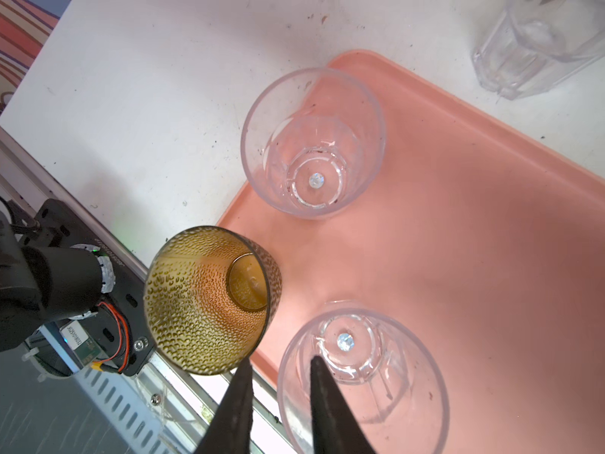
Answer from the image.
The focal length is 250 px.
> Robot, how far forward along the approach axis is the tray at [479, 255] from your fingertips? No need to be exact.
approximately 11cm
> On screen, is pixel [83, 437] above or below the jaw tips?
below
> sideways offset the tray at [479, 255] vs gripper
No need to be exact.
right: 16cm
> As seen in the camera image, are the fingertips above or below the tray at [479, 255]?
below
